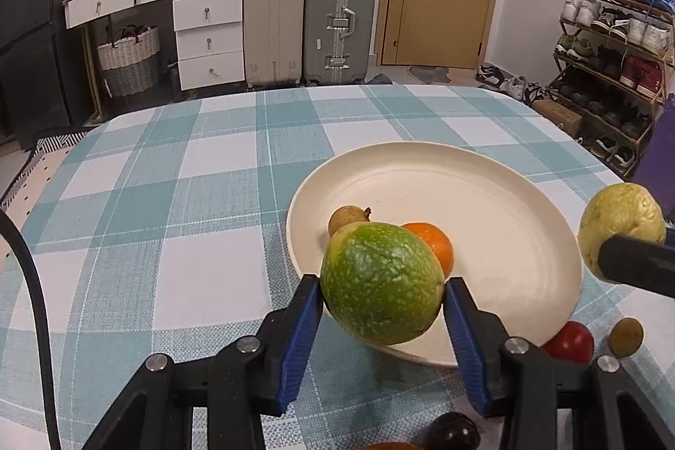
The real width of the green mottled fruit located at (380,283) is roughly 0.045 meters.
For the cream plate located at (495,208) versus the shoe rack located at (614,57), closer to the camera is the cream plate.
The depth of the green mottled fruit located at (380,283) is 0.103 meters.
